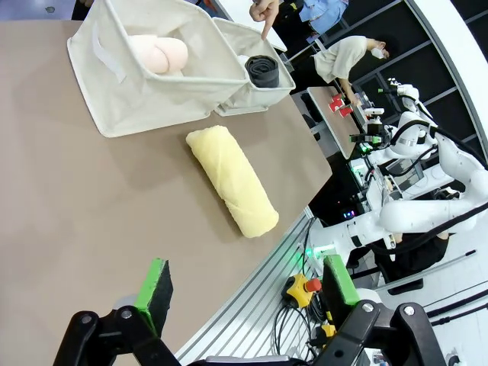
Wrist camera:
Q1. Depth reading at the grey towel at (261, 68)?
A1. ~0.617 m.

Q2. width of the yellow towel at (229, 171)?
A2. ~0.078 m.

Q3. What's the distance between the yellow towel at (229, 171) and the grey towel at (261, 68)?
A3. ~0.296 m.

Q4. Depth reading at the yellow towel at (229, 171)?
A4. ~0.483 m.

Q5. How long is it, the yellow towel at (229, 171)?
A5. ~0.213 m.

